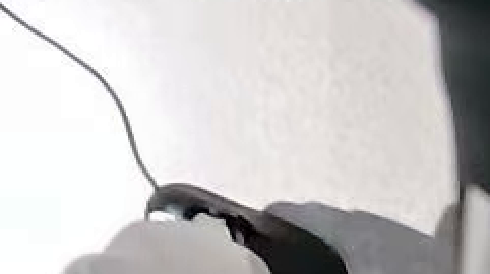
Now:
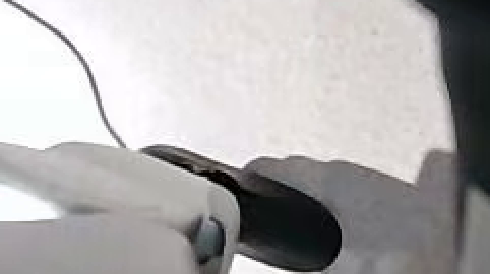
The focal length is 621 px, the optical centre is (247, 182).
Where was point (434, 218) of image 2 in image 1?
[438, 261]
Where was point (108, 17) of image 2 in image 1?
[136, 59]
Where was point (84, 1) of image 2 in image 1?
[114, 43]
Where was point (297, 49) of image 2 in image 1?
[315, 97]
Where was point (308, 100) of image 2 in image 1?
[323, 147]
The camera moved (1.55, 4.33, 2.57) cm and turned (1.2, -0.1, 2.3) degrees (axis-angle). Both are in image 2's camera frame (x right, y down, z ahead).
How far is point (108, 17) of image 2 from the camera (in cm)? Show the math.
Match in image 1: (136, 59)
Lens distortion: small
With the camera's turn undone = (136, 59) rotated by (-1.2, 0.1, -2.3) degrees = (133, 77)
Disparity in y = 77 - 17 = 60 px
Pixels from centre = 77 - 182 = -105 px
Depth = (focal length * move down - pixels from centre * move ahead) / disparity = (621 * 4.33 - (-105) * 2.57) / 60 = (2688.93 - (-269.85)) / 60 = 2958.78 / 60 = 49.3 cm
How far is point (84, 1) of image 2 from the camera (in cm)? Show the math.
Match in image 1: (114, 43)
Lens distortion: small
With the camera's turn undone = (114, 43) rotated by (-1.2, 0.1, -2.3) degrees = (111, 62)
Disparity in y = 62 - 1 = 61 px
Pixels from centre = 62 - 182 = -120 px
Depth = (focal length * move down - pixels from centre * move ahead) / disparity = (621 * 4.33 - (-120) * 2.57) / 61 = (2688.93 - (-308.4)) / 61 = 2997.33 / 61 = 49.1 cm
